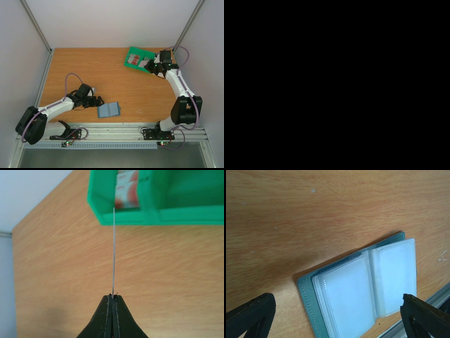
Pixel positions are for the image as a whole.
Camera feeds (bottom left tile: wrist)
### what is distance of the green tray located at [183, 214] to the camera
In centimeters, please. Tell me briefly.
In this image, the depth of the green tray located at [183, 214] is roughly 20.1 centimeters.

### Pixel [17, 290] — depth in centimeters? Tell me briefly.
The distance from the camera to pixel [17, 290] is 67.0 centimeters.

### Along the viewing direction, how far away is the red cards located at [126, 189] in centimeters? Tell me briefly.
The red cards located at [126, 189] sits 30.0 centimeters from the camera.

### Is pixel [127, 254] nearer than 41 centimeters to the camera or not? Return a boolean.
true

### Nearer to camera: pixel [126, 221], or pixel [189, 236]? Tell me briefly.
Of the two, pixel [126, 221] and pixel [189, 236], the one nearest the camera is pixel [189, 236].

### For this image, determine the depth of pixel [120, 260]. In centimeters, please. Tell me briefly.
Seen from the camera, pixel [120, 260] lies at a depth of 31.5 centimeters.

### Could you check if pixel [188, 177] is closer to the camera than 9.4 centimeters? Return a boolean.
false

